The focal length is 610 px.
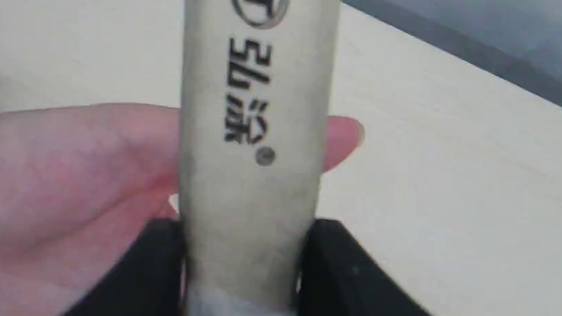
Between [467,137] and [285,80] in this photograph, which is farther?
[467,137]

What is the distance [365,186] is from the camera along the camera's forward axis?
12.34 inches

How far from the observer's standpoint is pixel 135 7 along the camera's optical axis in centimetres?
33.4

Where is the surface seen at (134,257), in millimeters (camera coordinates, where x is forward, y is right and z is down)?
(97, -23, 16)

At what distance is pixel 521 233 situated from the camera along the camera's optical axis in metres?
0.32

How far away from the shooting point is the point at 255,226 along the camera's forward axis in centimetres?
10.2

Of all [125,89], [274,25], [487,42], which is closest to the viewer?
[274,25]

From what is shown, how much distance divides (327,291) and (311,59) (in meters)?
0.04

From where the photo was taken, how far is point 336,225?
0.12m

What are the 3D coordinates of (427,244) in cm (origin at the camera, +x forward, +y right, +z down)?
(30.6, 7.0, 4.2)

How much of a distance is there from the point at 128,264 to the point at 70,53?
0.818 ft

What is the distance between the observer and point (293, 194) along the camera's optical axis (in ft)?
0.33

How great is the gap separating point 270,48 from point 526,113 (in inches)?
11.42

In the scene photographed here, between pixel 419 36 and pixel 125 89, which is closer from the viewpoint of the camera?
pixel 125 89

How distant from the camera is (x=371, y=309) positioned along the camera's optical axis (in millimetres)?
85

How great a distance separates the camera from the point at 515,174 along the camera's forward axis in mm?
330

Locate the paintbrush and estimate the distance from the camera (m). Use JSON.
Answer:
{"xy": [260, 104], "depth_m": 0.095}

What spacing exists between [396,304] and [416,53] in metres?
0.28
